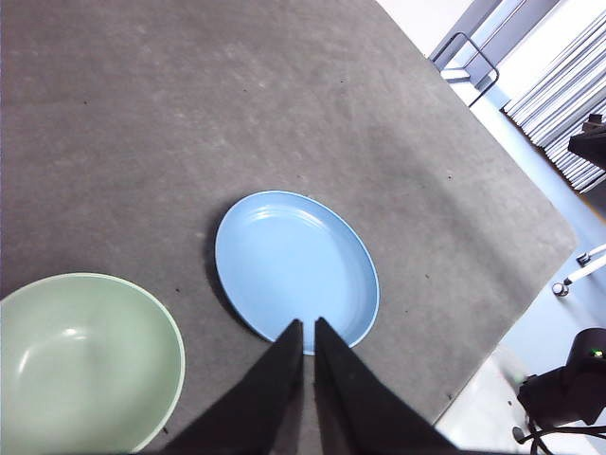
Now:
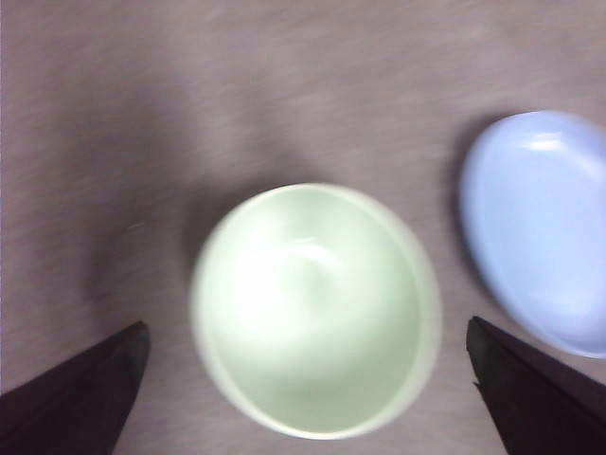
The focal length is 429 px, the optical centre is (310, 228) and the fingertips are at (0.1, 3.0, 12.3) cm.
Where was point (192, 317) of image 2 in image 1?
out of view
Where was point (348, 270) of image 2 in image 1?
[114, 341]
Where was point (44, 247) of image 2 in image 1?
out of view
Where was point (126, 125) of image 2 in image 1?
out of view
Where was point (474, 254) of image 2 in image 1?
[233, 306]
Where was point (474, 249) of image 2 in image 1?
[231, 303]
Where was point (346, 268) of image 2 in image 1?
[111, 340]
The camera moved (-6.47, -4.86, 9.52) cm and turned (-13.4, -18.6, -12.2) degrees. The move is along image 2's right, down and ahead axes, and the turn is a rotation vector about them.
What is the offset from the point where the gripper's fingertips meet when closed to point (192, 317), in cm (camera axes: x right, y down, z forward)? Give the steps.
Match in image 1: out of view, so can't triangulate
Depth ≈ 27.2 cm
Right of the camera = (x - centre x) * depth / focal length = (192 - 310) * 27.2 / 429 = -7.5 cm
Down from the camera = (y - centre y) * depth / focal length = (317 - 228) * 27.2 / 429 = 5.6 cm
Offset = (right, down, depth) - fingertips = (-7.5, 5.6, 27.2) - (0.1, 3.0, 12.3) = (-7.6, 2.6, 14.9) cm
Between the fingers? no
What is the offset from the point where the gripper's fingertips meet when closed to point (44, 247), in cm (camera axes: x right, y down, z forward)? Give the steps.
Match in image 1: out of view, so can't triangulate
Depth ≈ 25.5 cm
Right of the camera ≈ -15.6 cm
Down from the camera ≈ 1.2 cm
Offset = (right, down, depth) - fingertips = (-15.6, 1.2, 25.5) - (0.1, 3.0, 12.3) = (-15.7, -1.8, 13.2) cm
Between the fingers? no
